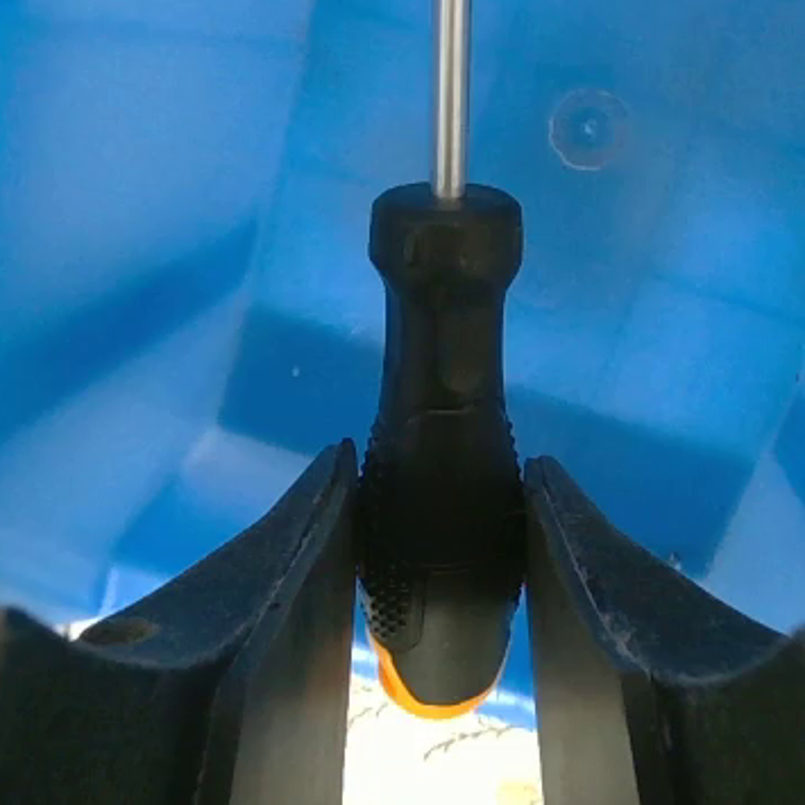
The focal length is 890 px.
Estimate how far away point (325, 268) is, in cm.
20.2
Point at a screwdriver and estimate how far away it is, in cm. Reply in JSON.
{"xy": [443, 547], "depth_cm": 13.0}
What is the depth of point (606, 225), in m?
0.194
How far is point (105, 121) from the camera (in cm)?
11.5
